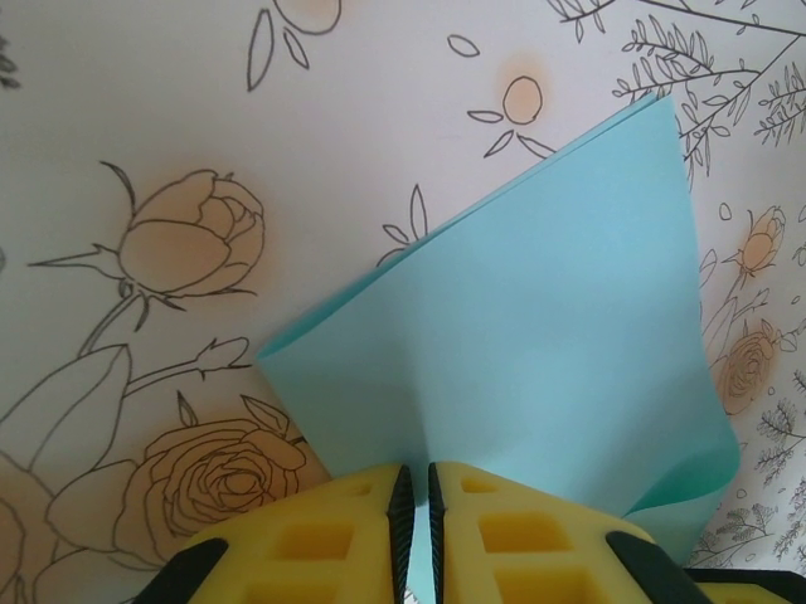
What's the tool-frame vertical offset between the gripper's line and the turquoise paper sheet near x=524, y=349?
Up 2.0 cm.
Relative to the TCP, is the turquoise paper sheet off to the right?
Yes.
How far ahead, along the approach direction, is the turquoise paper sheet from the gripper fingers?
1.6 cm.
